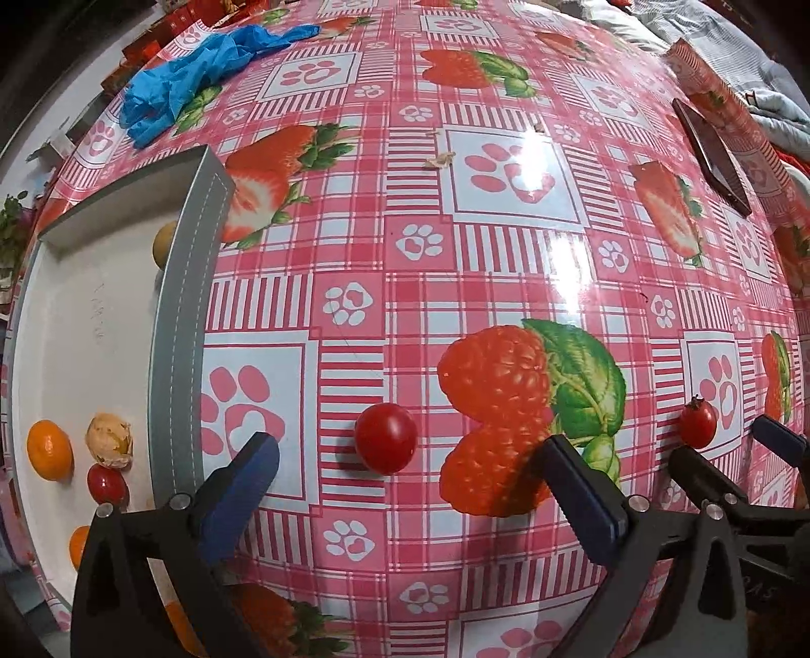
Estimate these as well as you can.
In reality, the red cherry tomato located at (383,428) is 2.0 centimetres wide.
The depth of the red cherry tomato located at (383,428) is 9.5 centimetres.
